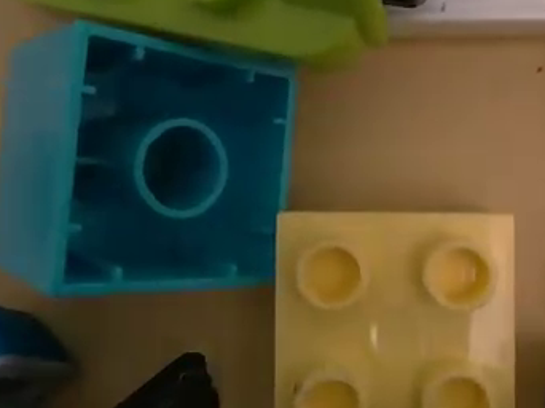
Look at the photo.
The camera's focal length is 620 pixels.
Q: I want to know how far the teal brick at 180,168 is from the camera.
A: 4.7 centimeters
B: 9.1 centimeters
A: B
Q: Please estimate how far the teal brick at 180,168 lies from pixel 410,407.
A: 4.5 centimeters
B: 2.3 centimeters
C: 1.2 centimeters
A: A
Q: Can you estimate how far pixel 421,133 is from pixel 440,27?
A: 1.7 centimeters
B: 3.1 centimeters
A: A
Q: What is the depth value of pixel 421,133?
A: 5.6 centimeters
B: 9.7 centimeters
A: B
